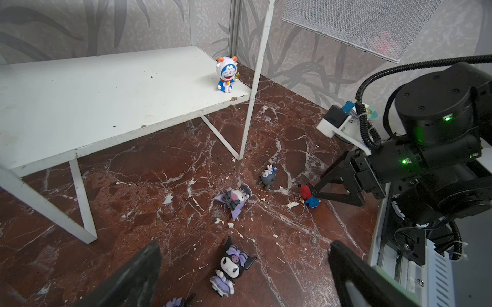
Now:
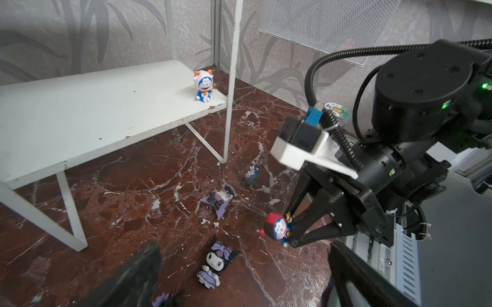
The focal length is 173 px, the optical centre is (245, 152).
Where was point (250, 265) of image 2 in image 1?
[266, 273]
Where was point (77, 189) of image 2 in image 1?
[89, 177]
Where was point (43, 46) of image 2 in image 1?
[60, 27]
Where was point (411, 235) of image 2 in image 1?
[445, 253]
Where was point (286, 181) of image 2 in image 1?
[306, 183]
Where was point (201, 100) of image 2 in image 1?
[223, 91]
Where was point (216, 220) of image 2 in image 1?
[231, 221]
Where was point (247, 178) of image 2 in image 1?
[264, 177]
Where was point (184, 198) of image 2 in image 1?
[197, 194]
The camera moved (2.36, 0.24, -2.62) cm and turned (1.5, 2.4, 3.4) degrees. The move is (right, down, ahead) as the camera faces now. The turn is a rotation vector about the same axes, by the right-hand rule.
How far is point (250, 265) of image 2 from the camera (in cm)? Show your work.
Match in image 1: (266, 273)
Lens distortion: small, but non-square pixels can throw off triangulation
Depth by eye ~ 29.3 cm
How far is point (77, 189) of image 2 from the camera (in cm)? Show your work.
Match in image 1: (89, 177)
Lens distortion: small
Corrected for the turn = (89, 177) rotated by (-1.5, -2.4, -3.4) degrees = (77, 193)
Disparity in y = 193 - 189 = 4 px, too small to triangulate
Depth by eye ~ 33.6 cm
